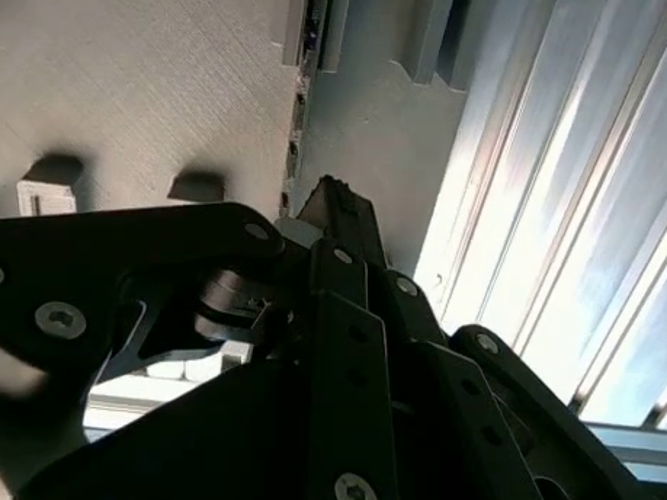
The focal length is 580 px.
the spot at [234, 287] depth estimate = 11 centimeters.
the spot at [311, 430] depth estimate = 7 centimeters.
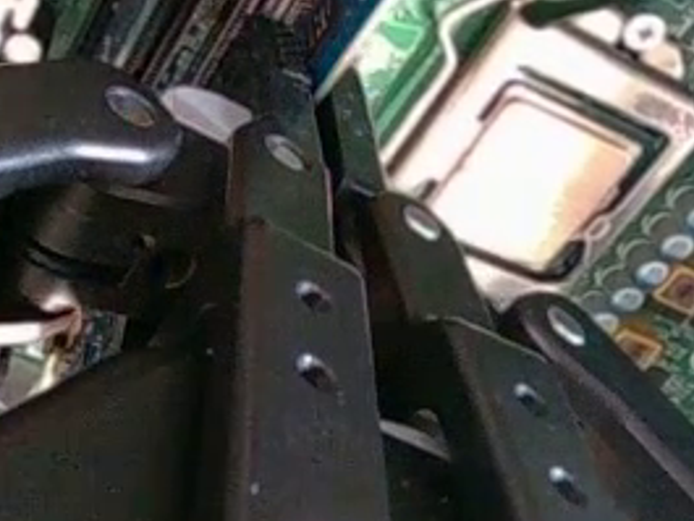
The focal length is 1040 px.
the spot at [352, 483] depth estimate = 8 centimeters.
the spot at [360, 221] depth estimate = 13 centimeters.
